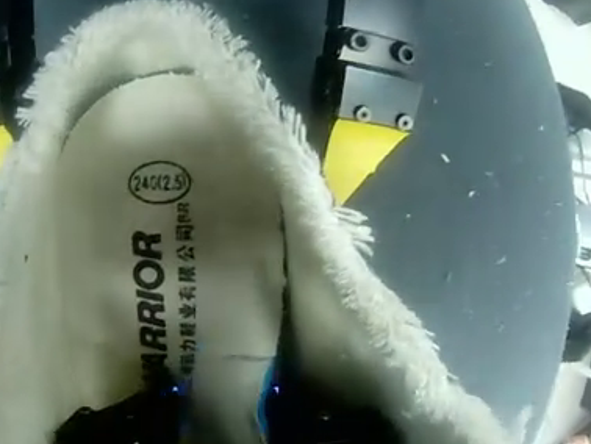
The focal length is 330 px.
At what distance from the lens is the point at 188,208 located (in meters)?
0.088

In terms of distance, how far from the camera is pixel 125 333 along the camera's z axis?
0.086m

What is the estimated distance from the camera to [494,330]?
13.0cm

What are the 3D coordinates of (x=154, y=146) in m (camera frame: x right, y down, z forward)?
(-0.038, -0.022, 0.084)

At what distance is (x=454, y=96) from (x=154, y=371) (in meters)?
0.154

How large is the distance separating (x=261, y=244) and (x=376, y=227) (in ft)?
0.148

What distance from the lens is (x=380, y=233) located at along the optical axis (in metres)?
0.115

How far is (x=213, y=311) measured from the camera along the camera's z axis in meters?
0.092

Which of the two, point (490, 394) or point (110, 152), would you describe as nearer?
point (110, 152)

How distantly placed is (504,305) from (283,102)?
0.130 metres

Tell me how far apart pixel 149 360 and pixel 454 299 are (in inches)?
4.64

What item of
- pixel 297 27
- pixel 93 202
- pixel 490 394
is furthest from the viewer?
pixel 490 394

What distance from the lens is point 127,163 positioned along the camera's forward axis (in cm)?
8.3

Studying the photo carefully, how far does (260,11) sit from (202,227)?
0.083 meters

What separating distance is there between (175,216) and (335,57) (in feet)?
0.196

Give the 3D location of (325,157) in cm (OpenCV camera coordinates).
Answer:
(0.8, -1.6, 8.1)

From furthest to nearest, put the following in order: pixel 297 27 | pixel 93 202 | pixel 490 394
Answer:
pixel 490 394, pixel 297 27, pixel 93 202

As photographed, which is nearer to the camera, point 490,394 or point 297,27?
point 297,27

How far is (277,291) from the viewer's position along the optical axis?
91mm

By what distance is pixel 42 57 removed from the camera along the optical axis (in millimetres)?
89

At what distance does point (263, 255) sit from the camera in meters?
0.091

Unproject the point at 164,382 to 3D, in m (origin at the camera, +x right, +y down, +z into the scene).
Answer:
(-0.041, 0.052, 0.091)

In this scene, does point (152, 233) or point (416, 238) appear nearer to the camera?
point (152, 233)
